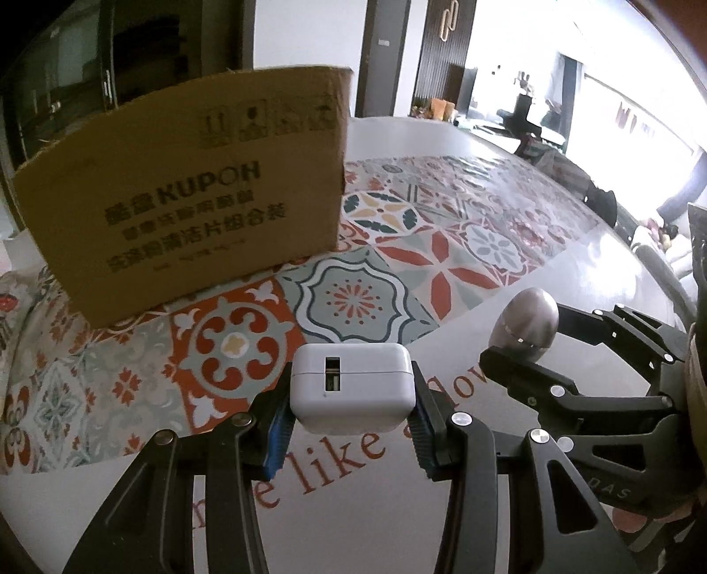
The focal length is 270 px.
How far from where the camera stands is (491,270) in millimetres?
243

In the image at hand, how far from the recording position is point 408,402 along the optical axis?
0.281ft

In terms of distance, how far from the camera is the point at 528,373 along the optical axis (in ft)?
0.332

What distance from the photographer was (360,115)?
312.5cm

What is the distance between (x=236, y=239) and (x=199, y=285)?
50 mm

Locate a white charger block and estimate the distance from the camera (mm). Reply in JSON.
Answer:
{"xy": [352, 389], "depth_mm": 86}

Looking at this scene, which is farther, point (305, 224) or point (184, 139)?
point (305, 224)

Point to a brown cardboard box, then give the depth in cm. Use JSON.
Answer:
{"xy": [185, 198], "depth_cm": 13.3}

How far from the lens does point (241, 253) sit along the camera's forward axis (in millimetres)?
189

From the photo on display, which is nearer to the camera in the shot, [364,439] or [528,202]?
[364,439]

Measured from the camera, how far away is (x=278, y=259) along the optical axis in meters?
0.213

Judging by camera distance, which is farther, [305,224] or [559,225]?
[559,225]

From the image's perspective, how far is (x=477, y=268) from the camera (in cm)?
24.3

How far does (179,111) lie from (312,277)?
155 millimetres

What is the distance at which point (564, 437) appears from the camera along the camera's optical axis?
65 mm

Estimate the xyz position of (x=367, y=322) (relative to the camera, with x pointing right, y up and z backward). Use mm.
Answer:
(12, -16, -191)

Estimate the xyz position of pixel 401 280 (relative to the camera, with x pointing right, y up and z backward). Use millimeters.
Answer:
(42, 16, -221)

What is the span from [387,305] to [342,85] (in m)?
0.158

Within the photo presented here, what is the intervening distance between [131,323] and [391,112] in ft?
10.536
